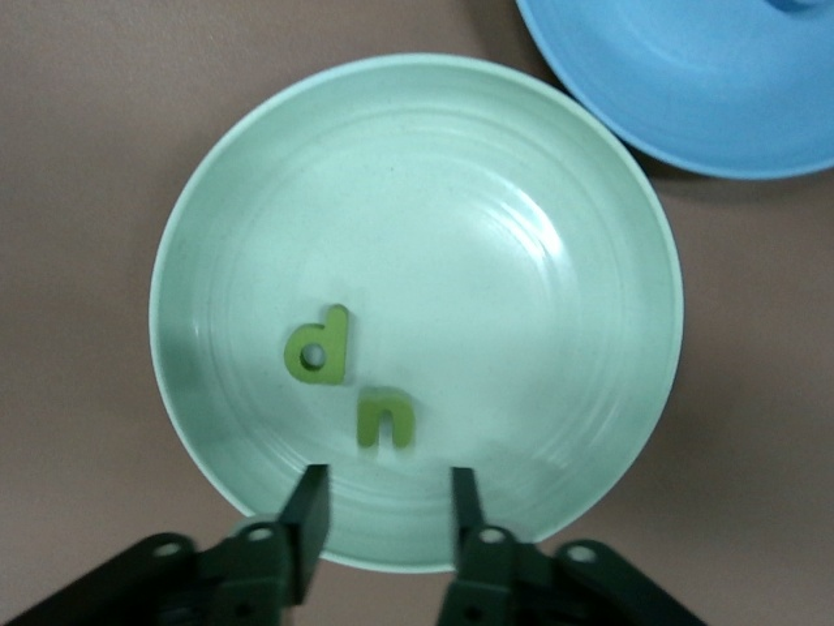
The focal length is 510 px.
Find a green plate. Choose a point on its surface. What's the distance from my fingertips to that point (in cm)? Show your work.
Where the fingertips would meet: pixel (389, 509), depth ≈ 16.4 cm
Green plate: pixel (433, 194), depth ≈ 19.7 cm
Forward = object depth - fingertip depth = 19.7 - 16.4 = 3.3 cm
Right of the fingertips ≈ 1.5 cm
Down from the fingertips ≈ -11.0 cm
Straight-line distance = sqrt(forward^2 + right^2 + down^2) = sqrt(3.3^2 + 1.5^2 + (-11.0)^2) = 11.6 cm
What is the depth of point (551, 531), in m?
0.208
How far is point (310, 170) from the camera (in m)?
0.189
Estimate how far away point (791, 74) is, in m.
0.189
